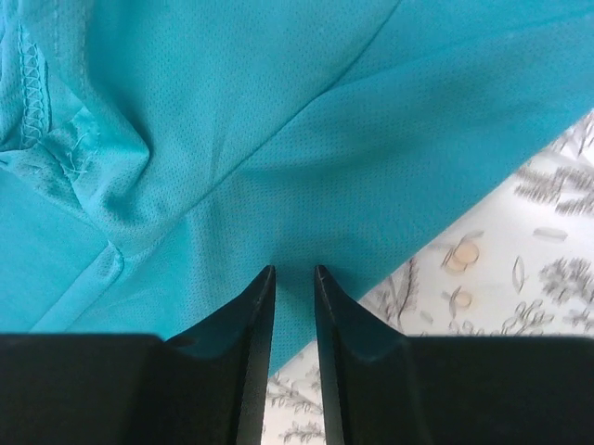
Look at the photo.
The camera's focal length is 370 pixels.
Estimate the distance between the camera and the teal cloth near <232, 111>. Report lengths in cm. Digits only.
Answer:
14.2
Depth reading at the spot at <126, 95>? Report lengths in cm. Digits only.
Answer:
14.6
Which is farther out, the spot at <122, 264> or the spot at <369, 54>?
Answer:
spot at <122, 264>
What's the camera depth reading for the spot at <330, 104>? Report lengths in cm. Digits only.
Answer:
13.3
